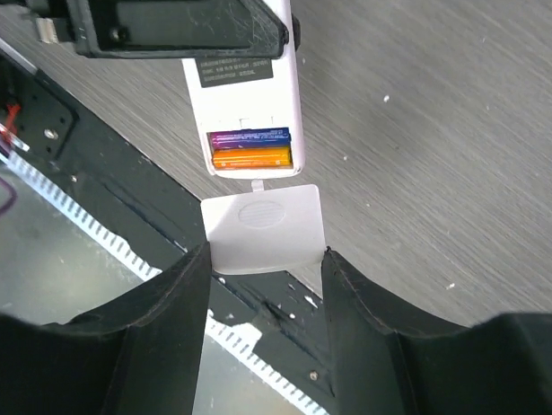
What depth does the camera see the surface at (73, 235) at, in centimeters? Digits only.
42.0
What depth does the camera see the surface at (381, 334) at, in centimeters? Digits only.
6.4
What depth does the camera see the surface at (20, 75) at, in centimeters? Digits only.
37.3
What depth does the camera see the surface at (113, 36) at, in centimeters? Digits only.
14.9
